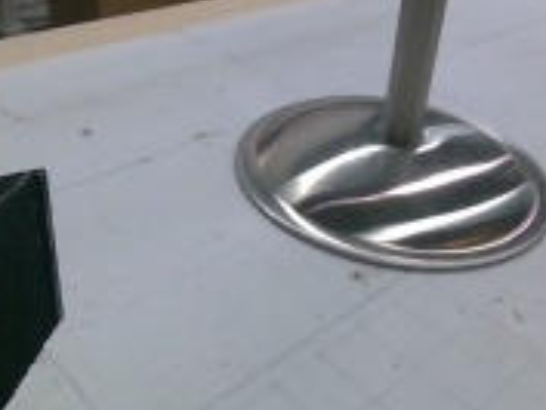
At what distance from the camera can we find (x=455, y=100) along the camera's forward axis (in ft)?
1.30

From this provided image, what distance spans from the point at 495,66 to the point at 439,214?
0.692 feet

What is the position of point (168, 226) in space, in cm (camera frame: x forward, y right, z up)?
(27.0, -4.2, -0.8)

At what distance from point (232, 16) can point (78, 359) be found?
0.33 metres

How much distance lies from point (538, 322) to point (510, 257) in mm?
37

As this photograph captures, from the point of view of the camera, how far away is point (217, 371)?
210 mm

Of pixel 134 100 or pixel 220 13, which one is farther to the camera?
pixel 220 13

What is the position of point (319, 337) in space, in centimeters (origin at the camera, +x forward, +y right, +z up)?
(22.6, 1.6, -4.4)

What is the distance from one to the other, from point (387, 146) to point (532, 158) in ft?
0.27

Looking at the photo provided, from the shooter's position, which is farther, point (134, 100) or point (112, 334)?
point (134, 100)

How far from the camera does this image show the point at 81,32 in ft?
1.43

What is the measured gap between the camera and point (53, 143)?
317 millimetres

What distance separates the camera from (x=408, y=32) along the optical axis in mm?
277

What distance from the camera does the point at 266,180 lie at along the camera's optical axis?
295 millimetres

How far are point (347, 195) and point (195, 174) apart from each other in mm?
70

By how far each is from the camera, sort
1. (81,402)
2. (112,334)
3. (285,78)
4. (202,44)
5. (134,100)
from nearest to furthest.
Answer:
(81,402), (112,334), (134,100), (285,78), (202,44)

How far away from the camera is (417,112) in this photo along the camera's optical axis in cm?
29.7

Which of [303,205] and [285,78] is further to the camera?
[285,78]

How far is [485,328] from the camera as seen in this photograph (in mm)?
236

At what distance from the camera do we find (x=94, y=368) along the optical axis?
0.681ft

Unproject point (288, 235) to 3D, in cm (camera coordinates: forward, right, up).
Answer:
(27.0, 0.6, -1.2)

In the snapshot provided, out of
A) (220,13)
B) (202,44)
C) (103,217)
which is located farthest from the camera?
(220,13)

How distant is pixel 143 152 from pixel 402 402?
172 millimetres
